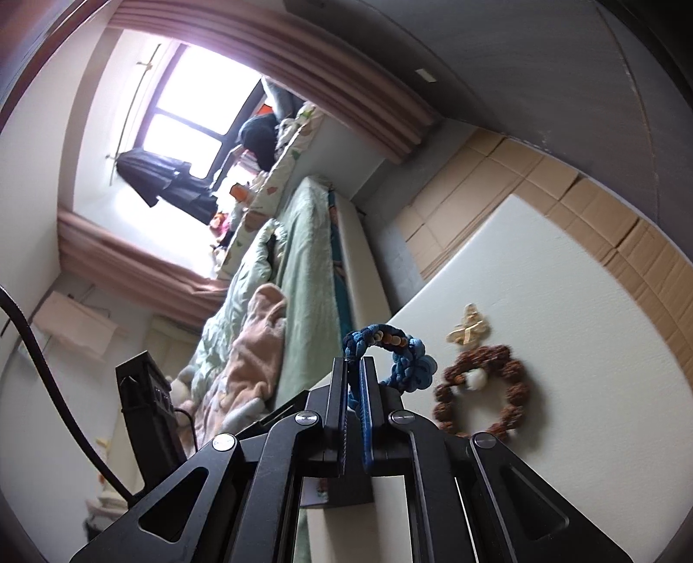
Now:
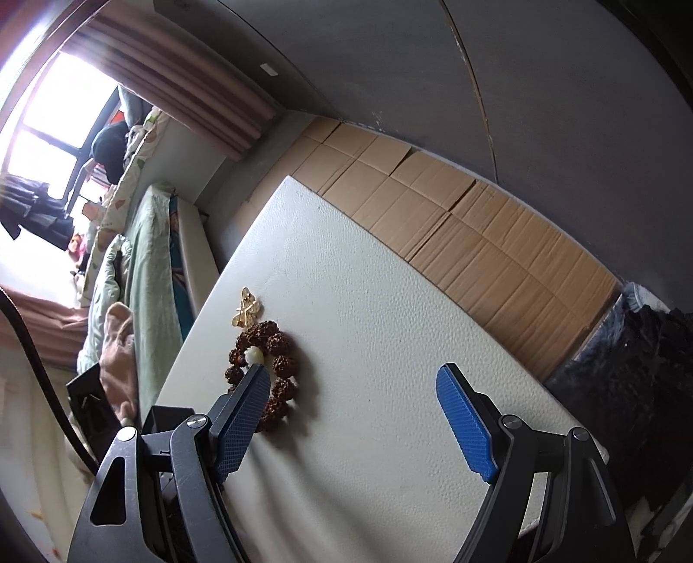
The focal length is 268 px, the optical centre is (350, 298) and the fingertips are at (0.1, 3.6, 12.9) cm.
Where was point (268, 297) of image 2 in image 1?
[497, 320]
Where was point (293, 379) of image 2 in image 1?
[519, 408]
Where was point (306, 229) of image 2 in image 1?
[545, 257]
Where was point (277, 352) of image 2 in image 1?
[514, 379]
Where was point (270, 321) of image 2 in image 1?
[505, 346]
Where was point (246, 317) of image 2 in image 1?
[468, 335]
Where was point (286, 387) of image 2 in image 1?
[519, 416]
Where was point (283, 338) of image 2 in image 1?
[520, 365]
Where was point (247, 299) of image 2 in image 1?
[472, 317]
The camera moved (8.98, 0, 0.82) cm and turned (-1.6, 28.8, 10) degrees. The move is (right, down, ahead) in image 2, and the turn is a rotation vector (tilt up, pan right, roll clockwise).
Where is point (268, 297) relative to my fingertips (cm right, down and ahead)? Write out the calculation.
In image 1: (497, 320)
Lens distortion: too large to triangulate
Depth ~ 23.7 cm
Right of the camera ~ -7.5 cm
Down from the camera ~ -0.1 cm
From the fingertips = (right, down, depth) - fingertips = (-7.5, -0.1, 23.7) - (0.1, 3.6, 12.9) = (-7.6, -3.7, 10.8) cm
Between the fingers? no
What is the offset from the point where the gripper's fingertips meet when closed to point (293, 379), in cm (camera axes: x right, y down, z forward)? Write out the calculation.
In image 1: (519, 408)
Lens distortion: too large to triangulate
Depth ~ 19.8 cm
Right of the camera ~ -4.5 cm
Down from the camera ~ 6.3 cm
From the fingertips = (right, down, depth) - fingertips = (-4.5, 6.3, 19.8) - (0.1, 3.6, 12.9) = (-4.6, 2.7, 6.9) cm
Between the fingers? no
